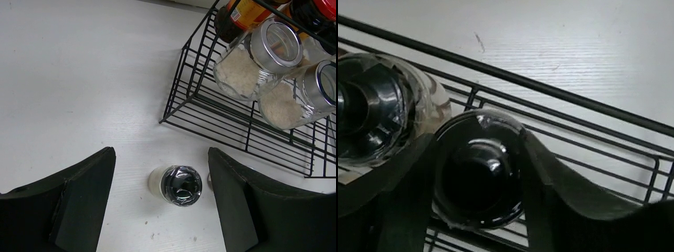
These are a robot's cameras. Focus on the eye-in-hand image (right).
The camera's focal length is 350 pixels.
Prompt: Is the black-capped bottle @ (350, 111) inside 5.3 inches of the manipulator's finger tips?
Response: Yep

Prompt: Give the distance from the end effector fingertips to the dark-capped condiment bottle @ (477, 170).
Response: 16 millimetres

